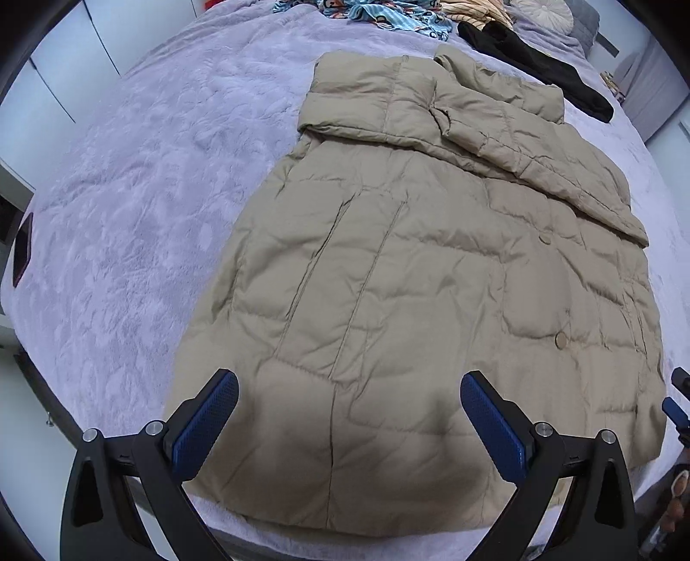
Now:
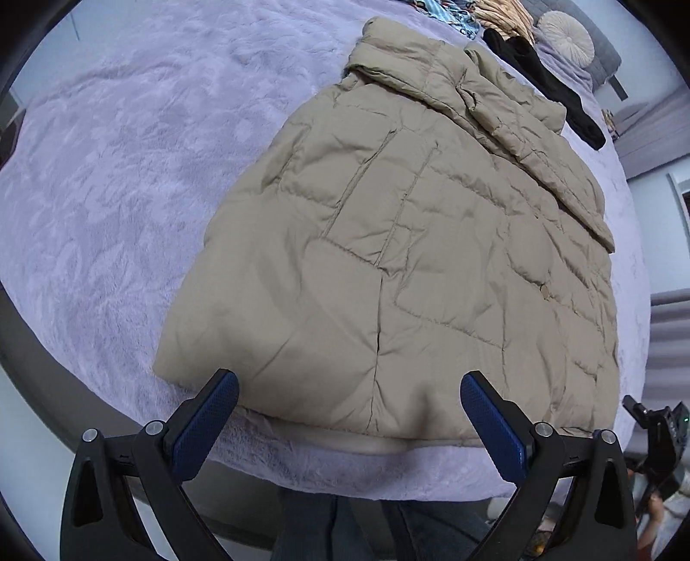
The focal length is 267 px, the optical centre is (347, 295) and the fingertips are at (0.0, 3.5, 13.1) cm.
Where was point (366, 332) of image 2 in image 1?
[318, 449]
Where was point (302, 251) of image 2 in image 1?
[254, 377]
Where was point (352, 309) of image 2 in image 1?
[304, 428]
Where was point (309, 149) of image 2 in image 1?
[251, 261]
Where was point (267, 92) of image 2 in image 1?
[223, 184]
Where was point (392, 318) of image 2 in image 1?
[345, 434]
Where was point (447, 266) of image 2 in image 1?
[414, 362]
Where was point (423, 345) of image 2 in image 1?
[382, 455]
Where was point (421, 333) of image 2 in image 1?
[380, 444]
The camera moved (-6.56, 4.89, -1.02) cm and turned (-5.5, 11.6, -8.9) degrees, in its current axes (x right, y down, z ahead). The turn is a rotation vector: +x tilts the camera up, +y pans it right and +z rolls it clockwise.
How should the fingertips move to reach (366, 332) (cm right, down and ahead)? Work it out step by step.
In image 1: (318, 449)
Lens distortion: noticeable, but triangulation still works here
Without the rotation = (318, 449) rotated by (5.5, -11.6, 8.9) degrees = (242, 413)
Parallax in x = 242 - 366 = -124 px
Pixels from centre = 242 - 347 = -105 px
Depth = (focal length * move right - pixels from centre * move ahead) / parallax = (267 * (-6.56) - (-105) * (-1.02)) / (-124) = (-1751.52 - 107.1) / (-124) = -1858.62 / (-124) = 15.0 cm
Right of the camera = (x - centre x) * depth / focal length = (366 - 347) * 15.0 / 267 = 1.1 cm
Down from the camera = (y - centre y) * depth / focal length = (332 - 295) * 15.0 / 267 = 2.1 cm
Offset = (right, down, depth) - fingertips = (1.1, 2.1, 15.0) - (0.0, 3.5, 13.1) = (1.1, -1.4, 1.9) cm
Between the fingers? no
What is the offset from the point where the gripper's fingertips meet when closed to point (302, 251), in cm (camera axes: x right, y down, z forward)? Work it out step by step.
In image 1: (254, 377)
Lens distortion: small
Without the rotation = (254, 377) rotated by (5.5, -11.6, 8.9) degrees = (180, 336)
Parallax in x = 180 - 302 = -122 px
Pixels from centre = 180 - 347 = -167 px
Depth = (focal length * move right - pixels from centre * move ahead) / parallax = (267 * (-6.56) - (-167) * (-1.02)) / (-122) = (-1751.52 - 170.34) / (-122) = -1921.86 / (-122) = 15.8 cm
Right of the camera = (x - centre x) * depth / focal length = (302 - 347) * 15.8 / 267 = -2.7 cm
Down from the camera = (y - centre y) * depth / focal length = (251 - 295) * 15.8 / 267 = -2.6 cm
Offset = (right, down, depth) - fingertips = (-2.7, -2.6, 15.8) - (0.0, 3.5, 13.1) = (-2.7, -6.1, 2.7) cm
Between the fingers? no
